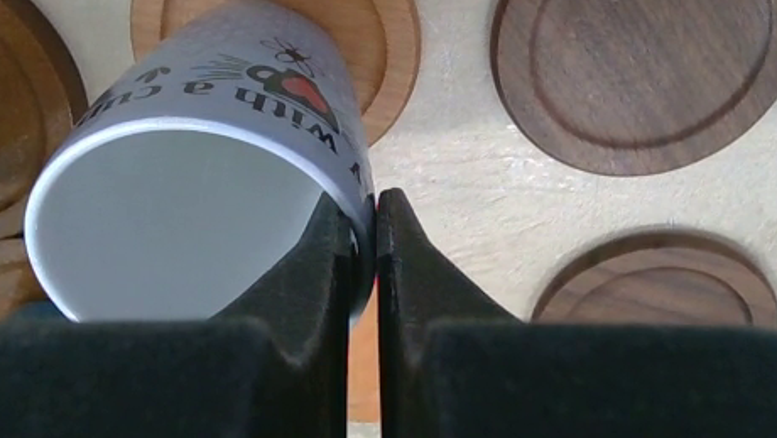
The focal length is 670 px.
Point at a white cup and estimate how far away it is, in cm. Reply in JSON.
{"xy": [193, 173], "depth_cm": 17.4}
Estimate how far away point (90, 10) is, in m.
0.210
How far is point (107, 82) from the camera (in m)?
0.221
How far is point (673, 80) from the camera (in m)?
0.201
